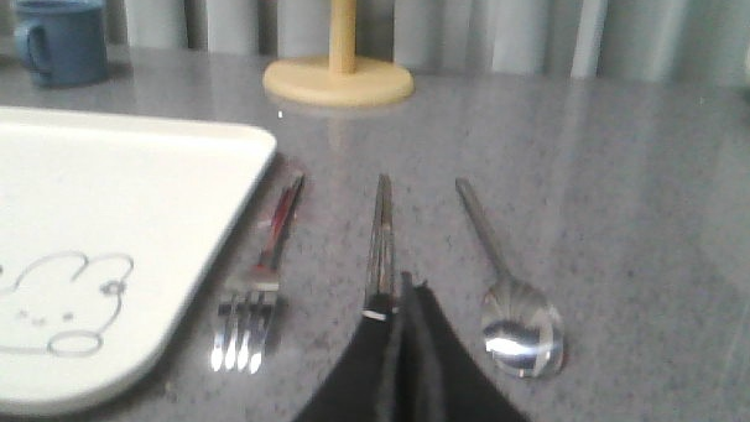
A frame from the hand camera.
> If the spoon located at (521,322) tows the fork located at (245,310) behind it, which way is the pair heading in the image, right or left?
right
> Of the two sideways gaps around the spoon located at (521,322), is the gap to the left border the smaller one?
no
